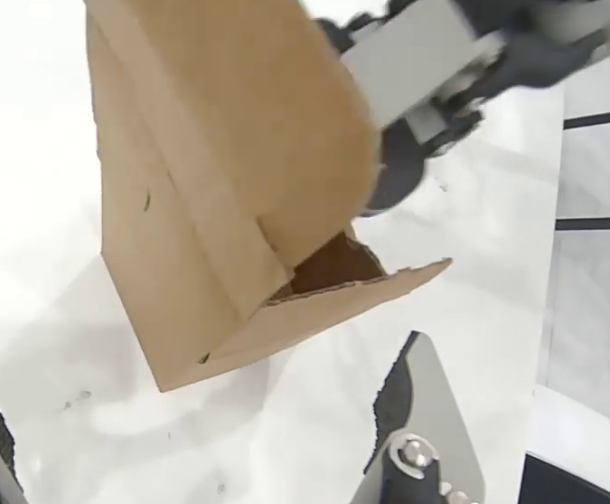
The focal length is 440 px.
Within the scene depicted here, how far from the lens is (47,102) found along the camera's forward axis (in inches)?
8.90

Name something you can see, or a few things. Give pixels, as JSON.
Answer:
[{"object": "carton", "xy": [212, 128]}]

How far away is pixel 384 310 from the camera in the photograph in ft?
0.878

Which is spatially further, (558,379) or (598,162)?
(598,162)

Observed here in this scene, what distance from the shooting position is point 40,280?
18.5cm

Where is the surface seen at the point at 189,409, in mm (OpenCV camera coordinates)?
(-52, 74, 193)

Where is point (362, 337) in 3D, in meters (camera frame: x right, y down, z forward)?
(0.032, 0.048, 0.253)

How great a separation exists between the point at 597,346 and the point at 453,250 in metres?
1.375

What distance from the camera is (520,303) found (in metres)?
0.318

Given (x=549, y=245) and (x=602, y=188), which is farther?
(x=602, y=188)

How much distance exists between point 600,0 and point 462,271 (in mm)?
192

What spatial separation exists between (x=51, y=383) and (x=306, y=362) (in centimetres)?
13.0

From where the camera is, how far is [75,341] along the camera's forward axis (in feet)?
0.593

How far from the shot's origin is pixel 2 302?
172 mm

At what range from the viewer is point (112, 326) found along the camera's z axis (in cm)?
19.2

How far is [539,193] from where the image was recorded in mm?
372

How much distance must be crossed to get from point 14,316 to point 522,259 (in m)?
0.319

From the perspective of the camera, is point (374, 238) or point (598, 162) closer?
point (374, 238)
